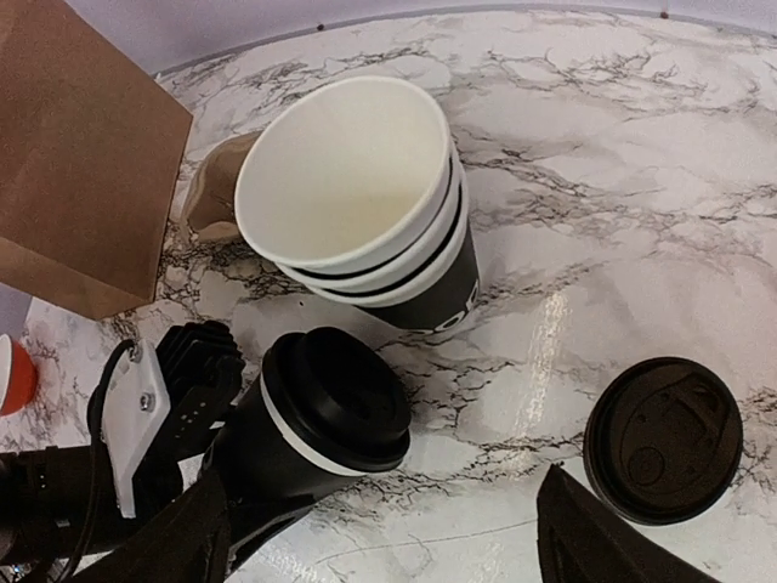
Input: Which ways, and how much each, should the gripper shift so its fingertips land on the cup at (330, 146)?
Output: left: 2.1 cm, up: 6.7 cm and forward: 12.0 cm
Input: How big is the gap between the gripper tips and the black lid at (333, 389)?
Output: 9.2 cm
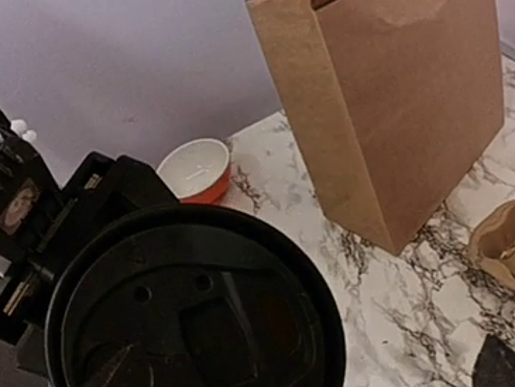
Input: How big is the gap between the gripper tips and the black lid at (232, 314)?
Output: 3.3 cm
